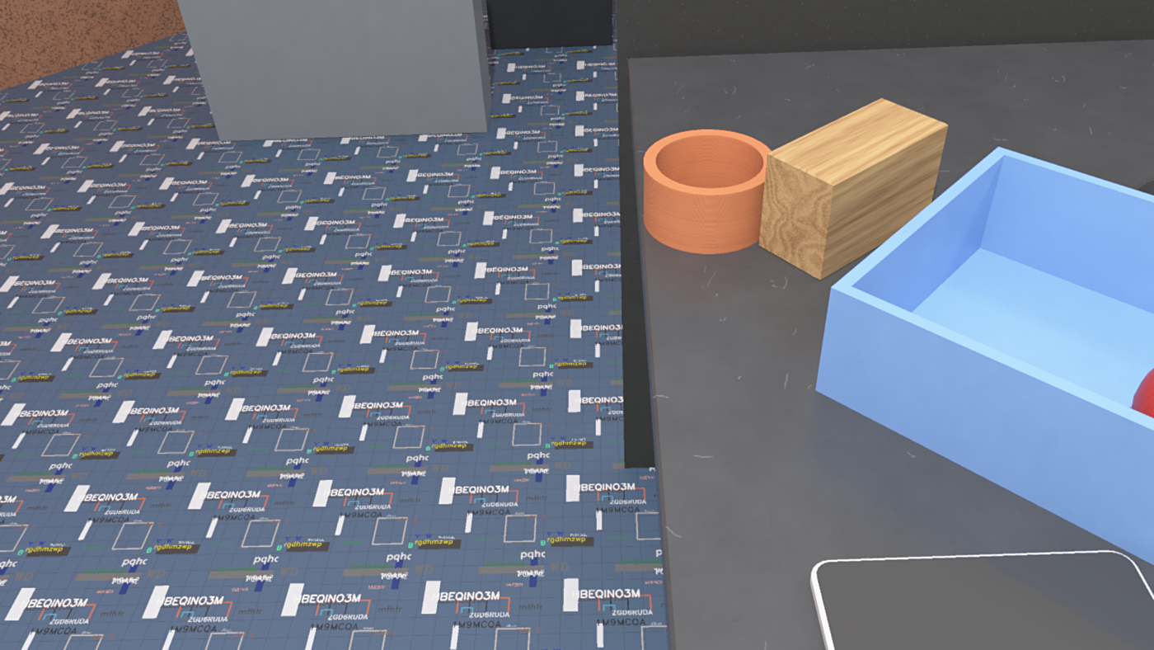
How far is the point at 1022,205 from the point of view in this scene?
628 mm

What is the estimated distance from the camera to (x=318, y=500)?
1.32 meters

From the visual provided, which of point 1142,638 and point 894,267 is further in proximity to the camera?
point 894,267

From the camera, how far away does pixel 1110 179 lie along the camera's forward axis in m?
0.73

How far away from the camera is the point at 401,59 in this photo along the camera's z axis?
6.658 ft

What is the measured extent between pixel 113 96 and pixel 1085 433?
2440mm

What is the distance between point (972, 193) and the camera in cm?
60.4

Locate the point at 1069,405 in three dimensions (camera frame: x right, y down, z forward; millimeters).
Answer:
(230, 38, 451)

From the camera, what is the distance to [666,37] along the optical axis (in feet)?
3.13

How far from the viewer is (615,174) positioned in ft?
6.47

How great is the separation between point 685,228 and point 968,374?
0.790 ft

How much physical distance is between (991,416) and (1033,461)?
29 mm

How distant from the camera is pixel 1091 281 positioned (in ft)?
2.04

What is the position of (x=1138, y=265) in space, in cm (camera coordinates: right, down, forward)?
(34.5, -3.7, 59.4)

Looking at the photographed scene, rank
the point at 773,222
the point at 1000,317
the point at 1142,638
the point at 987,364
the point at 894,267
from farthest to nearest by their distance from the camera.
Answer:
the point at 773,222 > the point at 1000,317 > the point at 894,267 > the point at 987,364 > the point at 1142,638

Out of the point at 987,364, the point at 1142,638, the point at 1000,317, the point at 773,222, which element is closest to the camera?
the point at 1142,638

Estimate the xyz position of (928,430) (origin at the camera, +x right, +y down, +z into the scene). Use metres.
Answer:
(0.189, 0.056, 0.520)

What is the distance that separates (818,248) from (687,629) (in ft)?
0.95

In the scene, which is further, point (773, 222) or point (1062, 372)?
point (773, 222)

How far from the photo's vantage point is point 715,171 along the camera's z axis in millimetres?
731

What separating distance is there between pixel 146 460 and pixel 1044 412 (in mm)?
1269

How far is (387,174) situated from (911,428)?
1.64m
